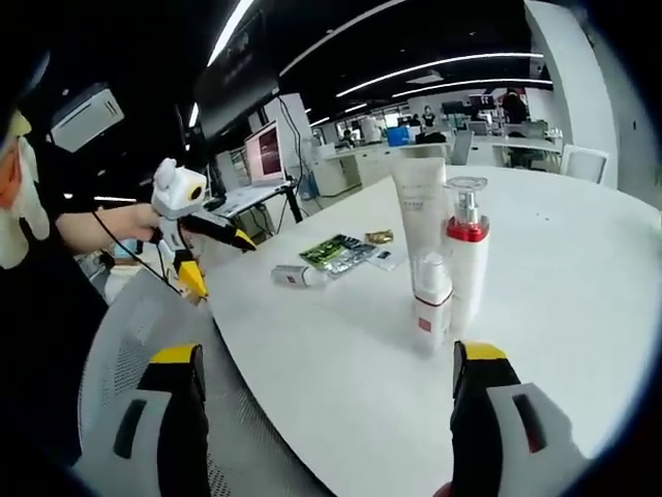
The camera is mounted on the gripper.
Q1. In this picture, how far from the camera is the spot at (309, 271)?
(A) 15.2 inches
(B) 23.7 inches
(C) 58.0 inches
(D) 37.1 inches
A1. A

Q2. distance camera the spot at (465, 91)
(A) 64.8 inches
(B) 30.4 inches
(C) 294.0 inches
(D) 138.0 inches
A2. D

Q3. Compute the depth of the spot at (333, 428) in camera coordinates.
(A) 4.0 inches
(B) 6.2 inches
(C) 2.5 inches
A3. B

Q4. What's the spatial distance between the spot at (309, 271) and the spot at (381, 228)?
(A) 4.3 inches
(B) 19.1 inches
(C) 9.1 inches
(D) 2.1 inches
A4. C

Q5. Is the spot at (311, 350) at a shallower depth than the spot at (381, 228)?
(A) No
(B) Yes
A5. B

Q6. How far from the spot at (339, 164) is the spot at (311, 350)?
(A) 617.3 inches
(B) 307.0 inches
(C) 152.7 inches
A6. C

